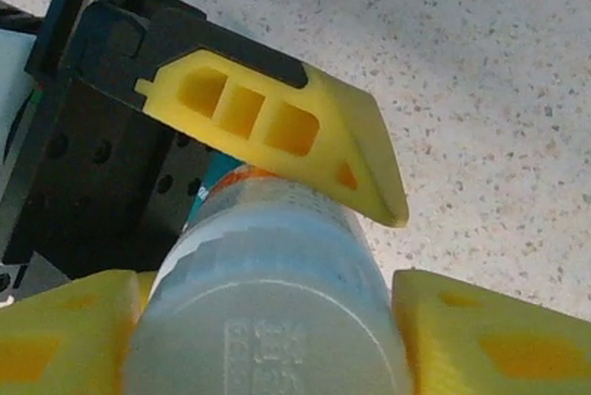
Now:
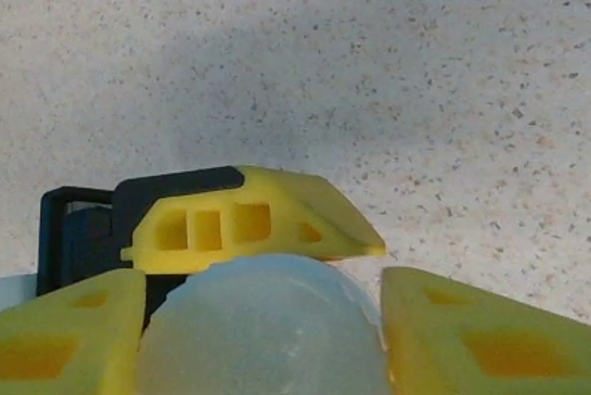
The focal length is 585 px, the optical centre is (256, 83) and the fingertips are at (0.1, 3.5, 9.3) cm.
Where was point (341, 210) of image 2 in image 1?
[384, 162]
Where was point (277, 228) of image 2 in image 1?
[316, 152]
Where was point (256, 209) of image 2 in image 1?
[304, 118]
